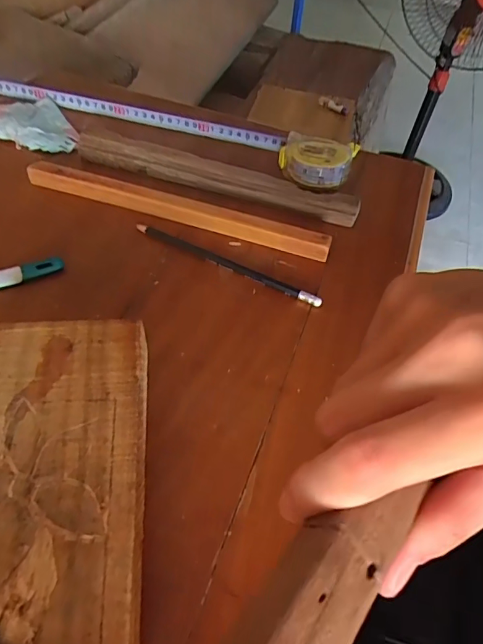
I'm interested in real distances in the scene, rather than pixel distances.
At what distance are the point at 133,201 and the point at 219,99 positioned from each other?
35.07 inches

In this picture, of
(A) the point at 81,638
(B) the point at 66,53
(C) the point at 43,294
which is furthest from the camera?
(B) the point at 66,53

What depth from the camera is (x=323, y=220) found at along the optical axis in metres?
0.432

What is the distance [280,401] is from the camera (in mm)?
314

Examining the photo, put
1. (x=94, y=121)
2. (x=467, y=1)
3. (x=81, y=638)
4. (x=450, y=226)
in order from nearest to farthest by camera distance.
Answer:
(x=81, y=638), (x=94, y=121), (x=467, y=1), (x=450, y=226)

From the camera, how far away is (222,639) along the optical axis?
0.229 meters

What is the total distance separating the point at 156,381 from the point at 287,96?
989mm

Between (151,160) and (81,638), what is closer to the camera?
(81,638)

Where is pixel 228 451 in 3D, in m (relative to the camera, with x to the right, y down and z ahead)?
(-0.008, 0.082, 0.289)

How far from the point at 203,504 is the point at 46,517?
0.087 metres

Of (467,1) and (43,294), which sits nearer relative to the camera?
(43,294)

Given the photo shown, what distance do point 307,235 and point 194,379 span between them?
164mm

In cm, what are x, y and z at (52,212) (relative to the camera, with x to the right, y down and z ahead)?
(-17.7, -10.3, 42.5)

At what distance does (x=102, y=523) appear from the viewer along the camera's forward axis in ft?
0.727

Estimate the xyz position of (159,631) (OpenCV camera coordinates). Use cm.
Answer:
(-4.1, 15.5, 22.8)

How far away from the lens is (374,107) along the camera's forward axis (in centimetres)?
111.3

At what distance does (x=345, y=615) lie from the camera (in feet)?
0.413

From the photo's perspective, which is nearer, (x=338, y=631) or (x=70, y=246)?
(x=338, y=631)

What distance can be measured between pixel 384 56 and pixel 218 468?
1420 mm

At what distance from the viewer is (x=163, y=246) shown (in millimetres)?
395

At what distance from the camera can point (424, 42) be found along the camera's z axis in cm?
115.2

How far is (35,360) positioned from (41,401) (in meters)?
0.029

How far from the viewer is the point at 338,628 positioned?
124mm
